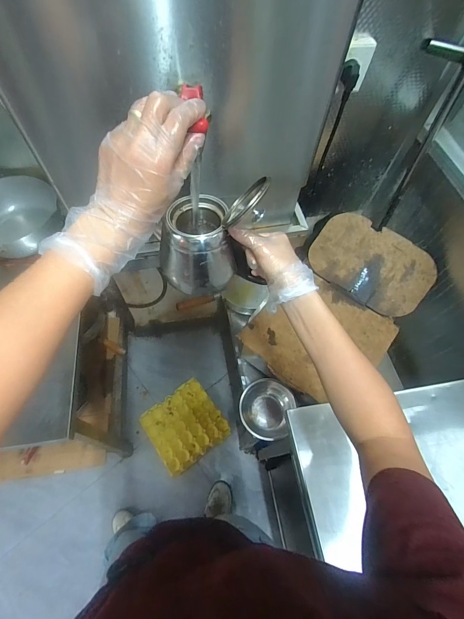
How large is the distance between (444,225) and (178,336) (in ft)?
3.66

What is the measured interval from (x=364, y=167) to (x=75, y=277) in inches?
35.85

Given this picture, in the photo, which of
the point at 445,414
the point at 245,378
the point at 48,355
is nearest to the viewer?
the point at 48,355

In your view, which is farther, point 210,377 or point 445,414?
point 210,377

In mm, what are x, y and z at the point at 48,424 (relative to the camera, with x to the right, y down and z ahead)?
(-380, 237, 627)

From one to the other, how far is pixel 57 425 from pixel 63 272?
0.53 metres

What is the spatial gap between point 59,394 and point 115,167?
0.58 m

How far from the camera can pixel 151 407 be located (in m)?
1.33

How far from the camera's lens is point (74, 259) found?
9.51 inches

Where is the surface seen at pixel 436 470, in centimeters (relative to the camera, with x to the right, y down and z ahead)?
(38.4, 30.2, 59.2)

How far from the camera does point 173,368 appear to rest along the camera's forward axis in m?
1.45

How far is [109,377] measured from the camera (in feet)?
3.89

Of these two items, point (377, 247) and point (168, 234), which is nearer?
point (168, 234)

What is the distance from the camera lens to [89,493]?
1.22 m

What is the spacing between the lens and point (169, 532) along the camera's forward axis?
427mm

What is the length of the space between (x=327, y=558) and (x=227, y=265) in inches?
19.39

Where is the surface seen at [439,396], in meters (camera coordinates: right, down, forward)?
(0.429, 0.179, 0.646)

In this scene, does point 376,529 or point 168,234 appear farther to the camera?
point 168,234

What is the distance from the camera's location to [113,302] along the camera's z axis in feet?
4.24

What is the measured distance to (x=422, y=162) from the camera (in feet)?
2.57

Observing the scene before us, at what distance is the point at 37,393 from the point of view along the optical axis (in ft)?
2.08

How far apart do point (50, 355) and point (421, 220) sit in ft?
3.10

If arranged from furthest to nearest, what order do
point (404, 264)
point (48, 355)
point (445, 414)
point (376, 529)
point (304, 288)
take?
point (404, 264) > point (445, 414) > point (304, 288) > point (376, 529) > point (48, 355)
